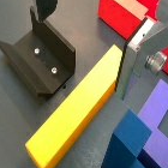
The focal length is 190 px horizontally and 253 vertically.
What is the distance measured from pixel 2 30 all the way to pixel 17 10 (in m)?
0.055

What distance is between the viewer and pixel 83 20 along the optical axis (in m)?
0.414

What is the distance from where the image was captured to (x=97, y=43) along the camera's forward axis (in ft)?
1.273

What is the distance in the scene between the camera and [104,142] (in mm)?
299

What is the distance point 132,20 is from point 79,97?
0.161 m

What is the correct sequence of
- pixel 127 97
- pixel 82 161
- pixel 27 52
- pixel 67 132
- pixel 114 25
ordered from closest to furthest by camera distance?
pixel 67 132, pixel 82 161, pixel 127 97, pixel 27 52, pixel 114 25

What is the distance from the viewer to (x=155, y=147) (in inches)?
10.60

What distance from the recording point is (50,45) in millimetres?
355

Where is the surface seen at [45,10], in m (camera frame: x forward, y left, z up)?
(0.164, 0.035, 0.049)

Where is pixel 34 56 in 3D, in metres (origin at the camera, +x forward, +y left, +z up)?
(0.354, 0.096, 0.039)

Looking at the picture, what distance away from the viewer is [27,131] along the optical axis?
0.976ft

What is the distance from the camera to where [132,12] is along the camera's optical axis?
35.3 centimetres

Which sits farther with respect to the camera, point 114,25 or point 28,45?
point 114,25

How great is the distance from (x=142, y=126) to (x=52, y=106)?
0.541 feet

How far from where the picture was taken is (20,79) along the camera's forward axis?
0.339m

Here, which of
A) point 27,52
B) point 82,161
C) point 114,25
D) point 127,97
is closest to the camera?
point 82,161

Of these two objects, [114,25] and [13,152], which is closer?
[13,152]

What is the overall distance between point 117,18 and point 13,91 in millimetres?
228

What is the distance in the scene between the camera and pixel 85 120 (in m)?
0.287

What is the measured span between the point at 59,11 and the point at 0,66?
0.533ft

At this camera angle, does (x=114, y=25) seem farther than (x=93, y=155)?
Yes

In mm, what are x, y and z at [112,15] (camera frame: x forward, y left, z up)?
(387, -57, 106)

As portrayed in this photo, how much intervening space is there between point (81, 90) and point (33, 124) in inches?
3.56
